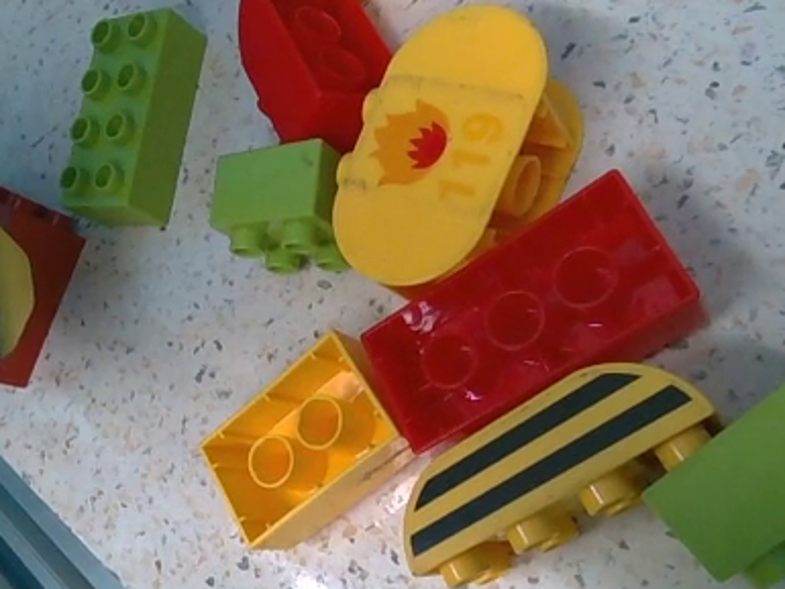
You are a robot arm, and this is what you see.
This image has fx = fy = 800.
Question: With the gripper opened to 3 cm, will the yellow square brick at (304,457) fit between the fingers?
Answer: no

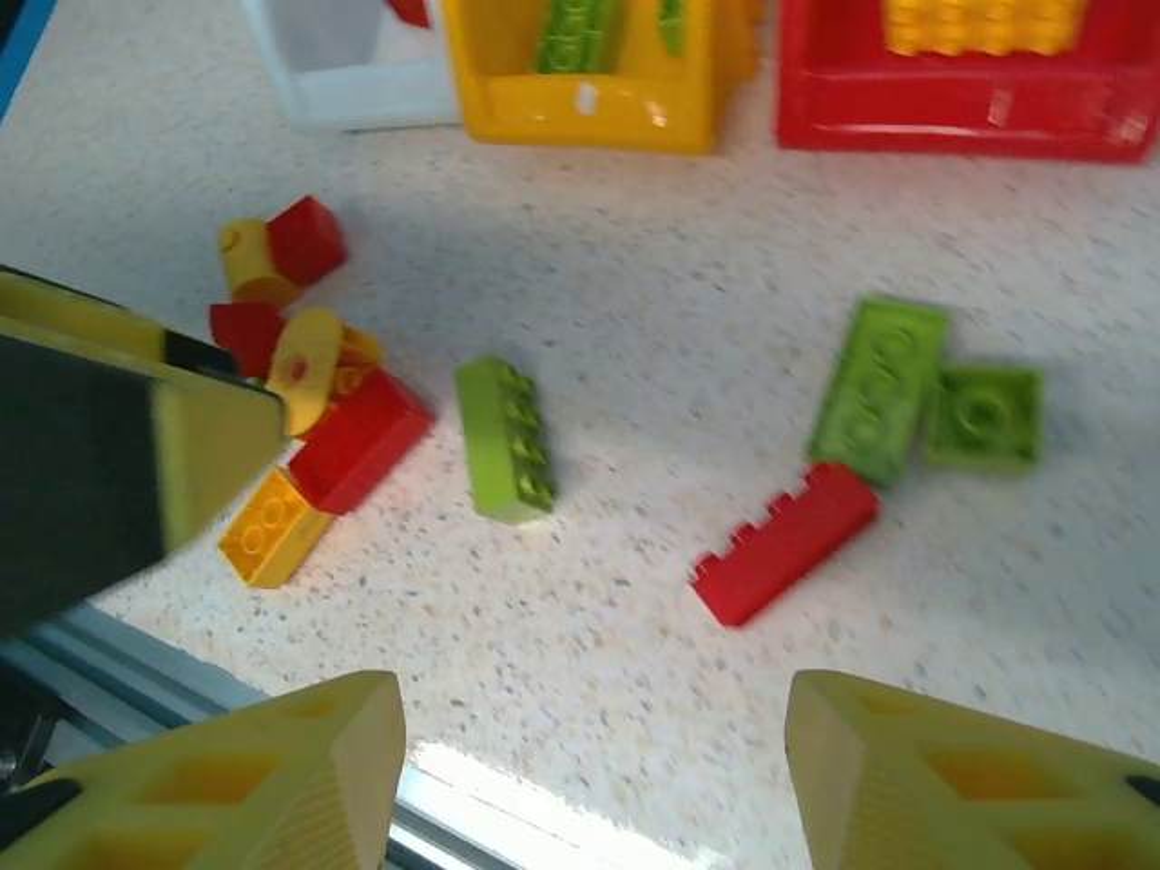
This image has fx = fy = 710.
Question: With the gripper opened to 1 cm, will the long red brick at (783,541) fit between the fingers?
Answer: no

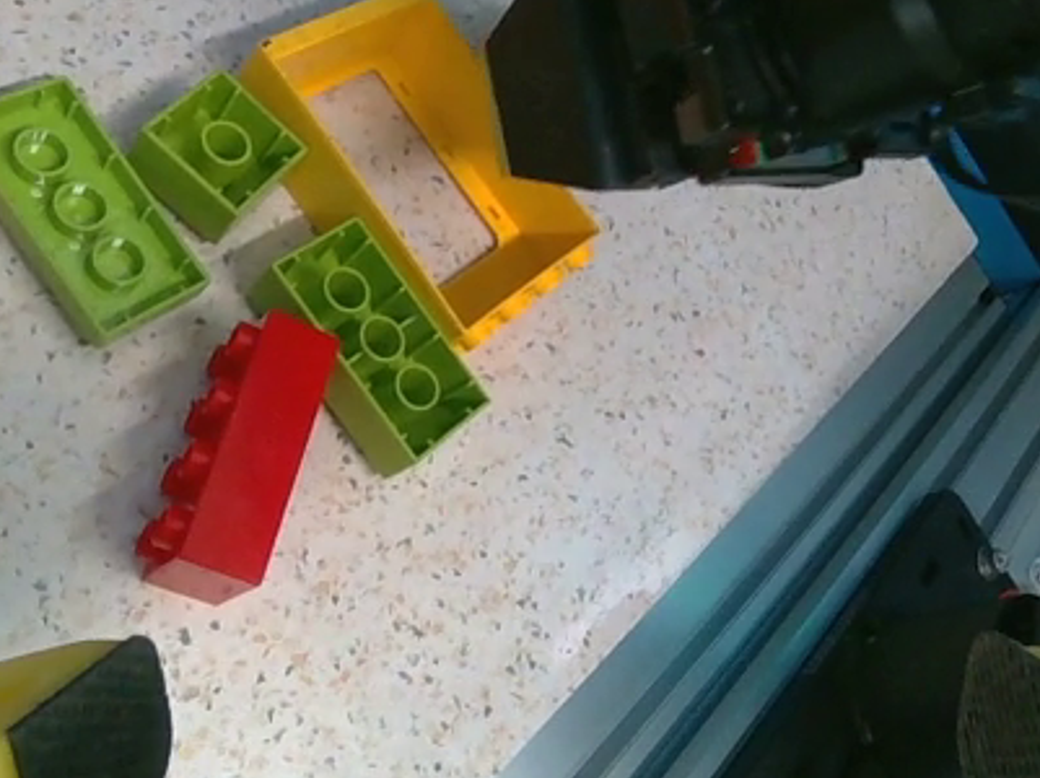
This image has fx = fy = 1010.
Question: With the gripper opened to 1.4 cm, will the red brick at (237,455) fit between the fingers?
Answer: no

